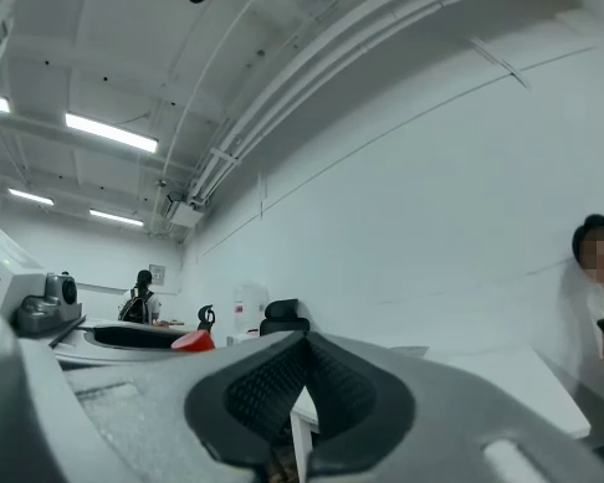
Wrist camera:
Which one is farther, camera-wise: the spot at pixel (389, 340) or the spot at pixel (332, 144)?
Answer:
The spot at pixel (332, 144), it's more distant.
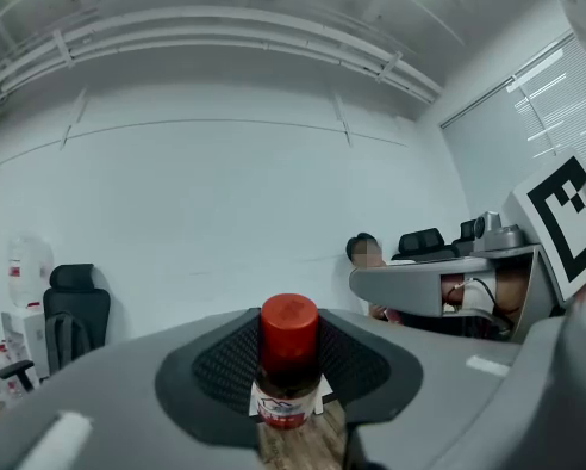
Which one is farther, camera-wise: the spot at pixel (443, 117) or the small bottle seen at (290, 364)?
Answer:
The spot at pixel (443, 117), it's more distant.
